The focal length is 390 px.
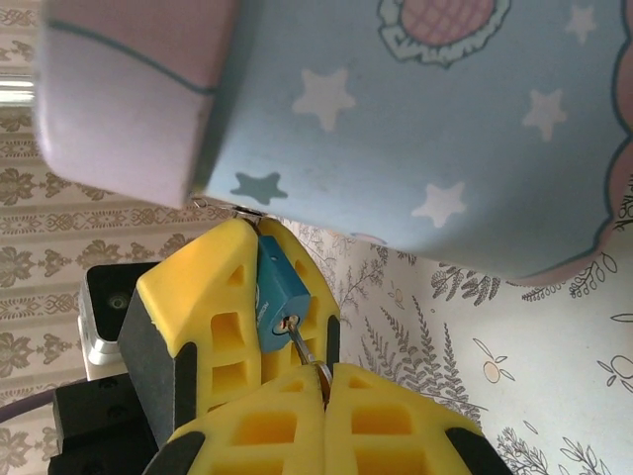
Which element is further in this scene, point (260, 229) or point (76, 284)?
point (76, 284)

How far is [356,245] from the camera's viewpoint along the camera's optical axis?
0.867 feet

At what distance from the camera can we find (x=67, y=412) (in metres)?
0.127

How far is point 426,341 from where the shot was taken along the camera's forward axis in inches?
7.31

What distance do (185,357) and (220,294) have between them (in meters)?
0.018

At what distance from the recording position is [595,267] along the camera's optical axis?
10.0 centimetres

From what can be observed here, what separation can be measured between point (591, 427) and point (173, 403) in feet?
0.368

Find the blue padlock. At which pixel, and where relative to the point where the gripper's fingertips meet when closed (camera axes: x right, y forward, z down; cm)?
(278, 287), offset (-1.2, 1.0, -2.2)

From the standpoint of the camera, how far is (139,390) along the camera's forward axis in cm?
11.7

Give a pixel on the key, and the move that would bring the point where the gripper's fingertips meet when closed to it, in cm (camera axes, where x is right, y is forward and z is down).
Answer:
[303,344], offset (-0.6, 1.7, -0.5)

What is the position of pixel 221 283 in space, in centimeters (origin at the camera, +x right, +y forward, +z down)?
(-2.6, 10.2, 1.2)

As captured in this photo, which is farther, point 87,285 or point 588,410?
point 87,285

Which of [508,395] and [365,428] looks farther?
[508,395]

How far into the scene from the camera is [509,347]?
13.2 cm

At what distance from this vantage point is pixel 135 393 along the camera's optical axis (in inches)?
5.56

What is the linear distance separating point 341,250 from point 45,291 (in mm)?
591

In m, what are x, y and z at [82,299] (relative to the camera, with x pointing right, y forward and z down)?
(-0.109, 0.177, 0.029)

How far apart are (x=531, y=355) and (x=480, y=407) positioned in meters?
0.040

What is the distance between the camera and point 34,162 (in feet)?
2.247
